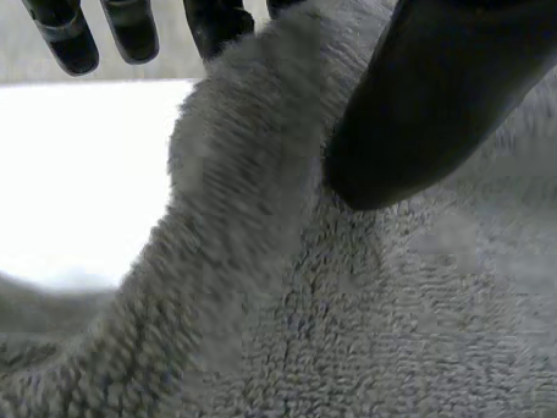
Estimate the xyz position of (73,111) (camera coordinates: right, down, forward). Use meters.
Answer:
(-0.236, -0.112, 0.550)

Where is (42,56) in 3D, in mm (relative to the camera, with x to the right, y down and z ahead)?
(-310, -200, 624)

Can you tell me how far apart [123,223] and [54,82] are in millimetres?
375

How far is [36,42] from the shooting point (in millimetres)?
614

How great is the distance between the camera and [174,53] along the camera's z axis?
27.69 inches

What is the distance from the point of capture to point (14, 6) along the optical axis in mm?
586

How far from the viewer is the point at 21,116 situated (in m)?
0.518

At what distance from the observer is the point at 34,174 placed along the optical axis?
0.411 m

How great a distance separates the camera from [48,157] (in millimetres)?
442

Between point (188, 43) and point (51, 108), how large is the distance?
23.9 centimetres

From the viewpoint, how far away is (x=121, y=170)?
441 mm

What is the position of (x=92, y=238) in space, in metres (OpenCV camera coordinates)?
(-0.134, 0.021, 0.346)

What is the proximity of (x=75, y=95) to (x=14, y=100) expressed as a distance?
2.74 inches

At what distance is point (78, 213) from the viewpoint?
1.213 ft

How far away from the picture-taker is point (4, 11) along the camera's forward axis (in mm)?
584
